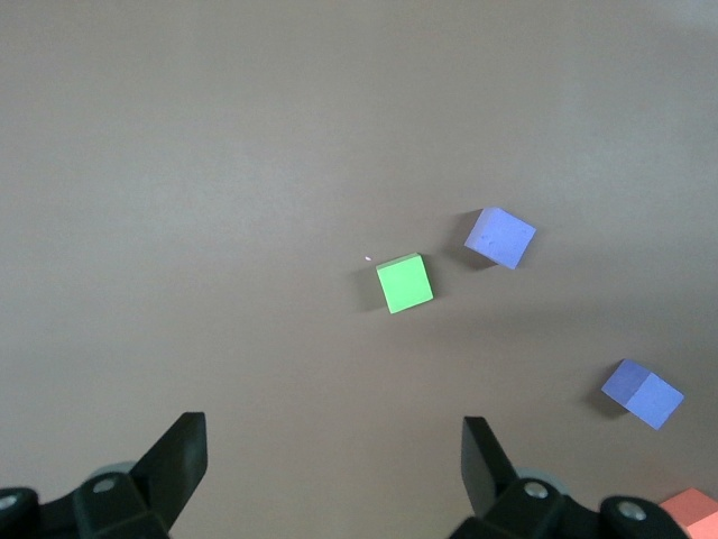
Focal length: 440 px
I want to know how far the surface at (265, 478) is from the camera. Tell me briefly. Around 65cm.
Distance of the green block @ (404, 283) from the lens? Tell me briefly. 56cm from the camera.
Give the depth of the surface at (489, 523) relative to the camera. Tell me briefly. It's about 9cm away.
